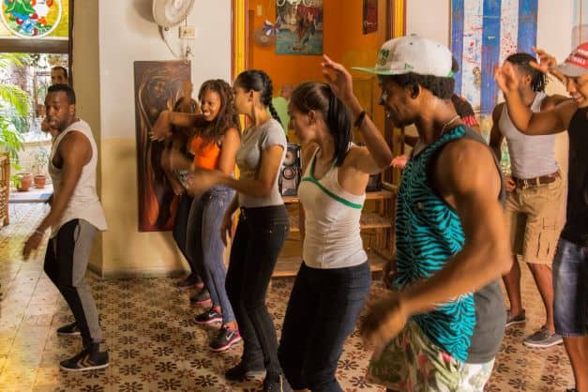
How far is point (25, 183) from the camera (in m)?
10.898
